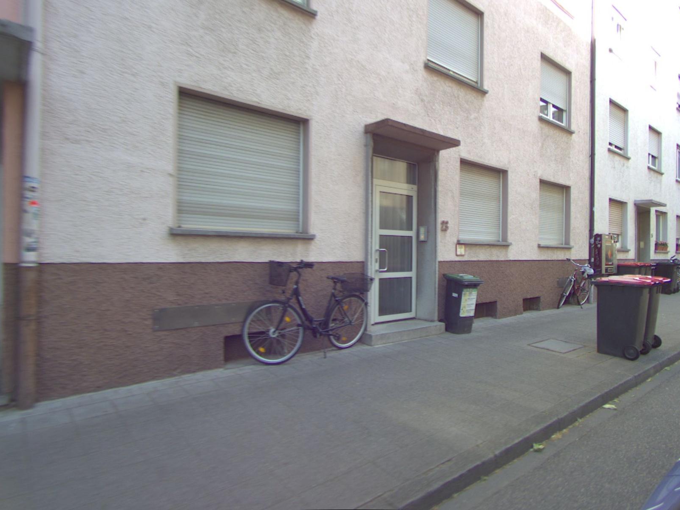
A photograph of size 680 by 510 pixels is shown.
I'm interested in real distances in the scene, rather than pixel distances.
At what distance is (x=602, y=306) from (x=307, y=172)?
443 cm

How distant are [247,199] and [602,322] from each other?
5112mm

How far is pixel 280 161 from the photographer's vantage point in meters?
5.27

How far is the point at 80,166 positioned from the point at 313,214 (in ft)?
8.36

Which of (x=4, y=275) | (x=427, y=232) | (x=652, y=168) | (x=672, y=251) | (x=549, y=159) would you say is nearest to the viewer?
(x=4, y=275)

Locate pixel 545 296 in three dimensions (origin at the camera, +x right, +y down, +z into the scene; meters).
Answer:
(4.61, 0.88, 9.30)

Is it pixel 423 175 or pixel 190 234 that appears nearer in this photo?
pixel 190 234

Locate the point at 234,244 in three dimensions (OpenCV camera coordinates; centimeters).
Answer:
(-118, -11, 477)

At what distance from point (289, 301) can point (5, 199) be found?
2699mm

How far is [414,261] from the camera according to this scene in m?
6.95

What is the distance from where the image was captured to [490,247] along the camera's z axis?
787cm

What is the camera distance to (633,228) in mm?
12751

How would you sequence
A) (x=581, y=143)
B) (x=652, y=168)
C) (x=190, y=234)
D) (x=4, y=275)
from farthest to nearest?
1. (x=652, y=168)
2. (x=581, y=143)
3. (x=190, y=234)
4. (x=4, y=275)

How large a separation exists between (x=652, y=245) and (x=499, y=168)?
938cm

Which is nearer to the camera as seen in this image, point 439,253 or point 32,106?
point 32,106

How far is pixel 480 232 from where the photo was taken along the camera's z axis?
312 inches

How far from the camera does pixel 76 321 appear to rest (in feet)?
12.5

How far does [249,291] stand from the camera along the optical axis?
4848mm

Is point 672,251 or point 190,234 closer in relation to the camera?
point 190,234

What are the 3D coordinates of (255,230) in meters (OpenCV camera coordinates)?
(-0.96, -0.27, 4.85)

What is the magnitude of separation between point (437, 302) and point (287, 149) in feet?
10.9

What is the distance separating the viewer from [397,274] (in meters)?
6.68

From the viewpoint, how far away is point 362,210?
19.4ft
